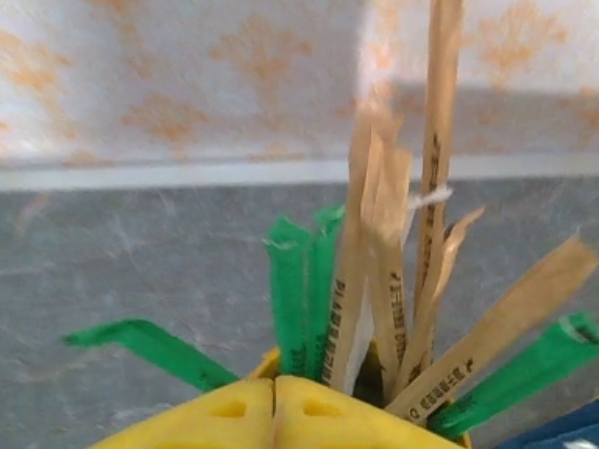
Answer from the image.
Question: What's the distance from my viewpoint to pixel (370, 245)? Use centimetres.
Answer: Its depth is about 20.2 cm.

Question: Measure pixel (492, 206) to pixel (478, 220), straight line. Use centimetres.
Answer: Roughly 1.4 cm in a straight line.

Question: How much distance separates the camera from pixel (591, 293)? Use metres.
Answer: Somewhere near 0.379 m.

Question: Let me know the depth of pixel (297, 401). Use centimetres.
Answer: Maybe 8.3 cm.

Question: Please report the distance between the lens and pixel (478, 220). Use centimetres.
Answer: Pixel (478, 220) sits about 40.4 cm away.

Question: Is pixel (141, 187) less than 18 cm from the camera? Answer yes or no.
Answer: No.

